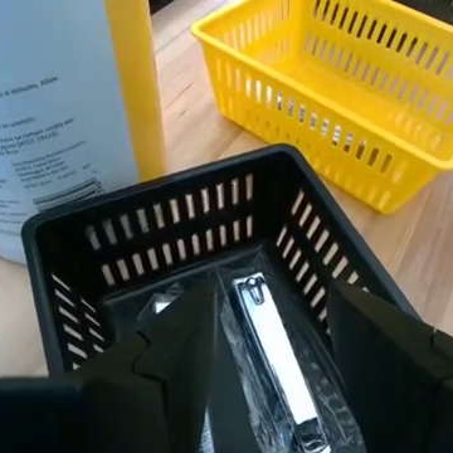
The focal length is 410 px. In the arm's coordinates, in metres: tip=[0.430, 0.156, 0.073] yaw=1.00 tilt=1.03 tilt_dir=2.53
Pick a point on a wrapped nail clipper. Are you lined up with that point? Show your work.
Wrapped nail clipper: at (274, 365)
Spot straight below the gripper: (252, 384)
Gap right in the image ≈ 0.009 m
Gap up in the image ≈ 0.007 m
Image right, in the arm's axes = (cos(yaw), sin(yaw)) = (cos(1.00), sin(1.00)) = (0.540, 0.841)
Image up, in the arm's axes = (-sin(yaw), cos(yaw)) = (-0.841, 0.540)
Move = gap right × image right + gap up × image up = 0.009 × (0.540, 0.841) + 0.007 × (-0.841, 0.540) = (-0.001, 0.011) m
Goal = tip + move = (0.430, 0.156) + (-0.001, 0.011) = (0.429, 0.167) m
Distance to move = √((-0.001)² + 0.011²) = 0.011 m
Lined up (within 0.02 m)? 0.011 < 0.02, so yes
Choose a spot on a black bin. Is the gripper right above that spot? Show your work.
Black bin: at (208, 246)
Spot straight below the gripper: (252, 384)
Gap right in the image ≈ -0.021 m
Gap up in the image ≈ 0.064 m
Image right, in the arm's axes = (cos(yaw), sin(yaw)) = (cos(1.00), sin(1.00)) = (0.540, 0.841)
Image up, in the arm's axes = (-sin(yaw), cos(yaw)) = (-0.841, 0.540)
Move = gap right × image right + gap up × image up = -0.021 × (0.540, 0.841) + 0.064 × (-0.841, 0.540) = (-0.065, 0.017) m
Goal = tip + move = (0.430, 0.156) + (-0.065, 0.017) = (0.365, 0.173) m
Distance to move = √((-0.065)² + 0.017²) = 0.067 m
Lined up (within 0.02 m)? 0.067 ≥ 0.02, so no
